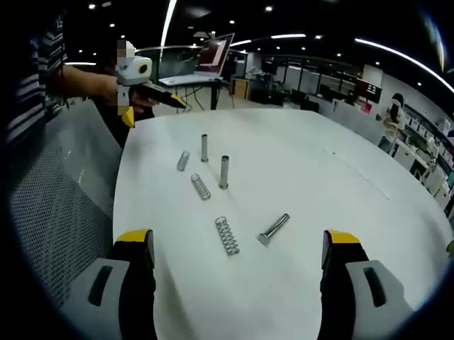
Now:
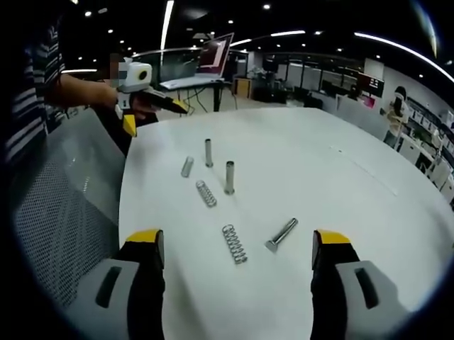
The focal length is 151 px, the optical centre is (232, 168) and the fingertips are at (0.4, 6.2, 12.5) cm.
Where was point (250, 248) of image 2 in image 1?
[243, 240]
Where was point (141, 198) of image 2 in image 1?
[136, 191]
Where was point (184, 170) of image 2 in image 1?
[180, 164]
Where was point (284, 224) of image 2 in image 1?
[276, 219]
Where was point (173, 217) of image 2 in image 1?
[167, 210]
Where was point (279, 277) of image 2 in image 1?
[271, 270]
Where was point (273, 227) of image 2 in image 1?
[266, 221]
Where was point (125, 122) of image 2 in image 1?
[123, 114]
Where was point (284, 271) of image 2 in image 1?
[275, 265]
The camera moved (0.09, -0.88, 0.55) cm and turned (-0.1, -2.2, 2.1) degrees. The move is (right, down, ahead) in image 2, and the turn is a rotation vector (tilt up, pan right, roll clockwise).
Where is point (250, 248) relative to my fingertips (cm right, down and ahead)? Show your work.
Match in image 1: (243, 240)
Lens distortion: too large to triangulate
Depth by eye ≈ 16.7 cm
Right of the camera ≈ 2.2 cm
Down from the camera ≈ 9.9 cm
From the fingertips = (right, down, depth) - fingertips = (2.2, 9.9, 16.7) - (0.4, 6.2, 12.5) = (1.8, 3.7, 4.2) cm
Between the fingers? no
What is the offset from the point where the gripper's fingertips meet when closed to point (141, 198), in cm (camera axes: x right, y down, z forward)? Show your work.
Match in image 1: (136, 191)
Lens distortion: too large to triangulate
Depth by eye ≈ 22.5 cm
Right of the camera ≈ -15.9 cm
Down from the camera ≈ 5.3 cm
From the fingertips = (right, down, depth) - fingertips = (-15.9, 5.3, 22.5) - (0.4, 6.2, 12.5) = (-16.3, -0.9, 10.0) cm
Between the fingers? no
